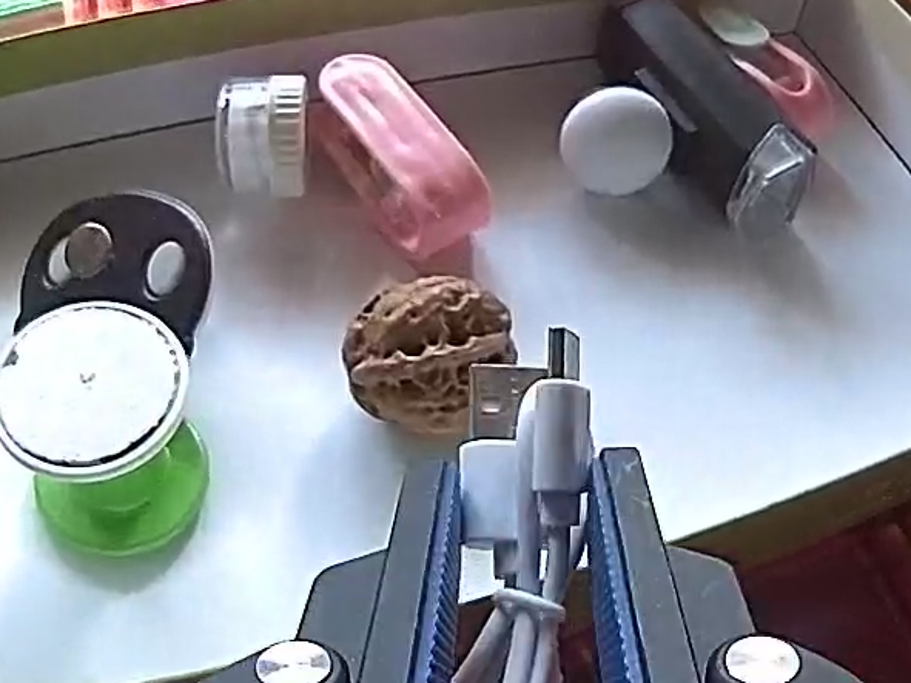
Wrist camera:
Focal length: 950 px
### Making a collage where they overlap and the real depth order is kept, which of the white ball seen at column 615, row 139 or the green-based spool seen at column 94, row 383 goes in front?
The green-based spool.

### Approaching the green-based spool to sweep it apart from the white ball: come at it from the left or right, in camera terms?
Right.

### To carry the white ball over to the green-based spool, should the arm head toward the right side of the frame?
No.

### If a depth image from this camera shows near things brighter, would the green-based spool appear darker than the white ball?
No.

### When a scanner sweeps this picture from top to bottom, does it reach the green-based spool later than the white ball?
Yes.

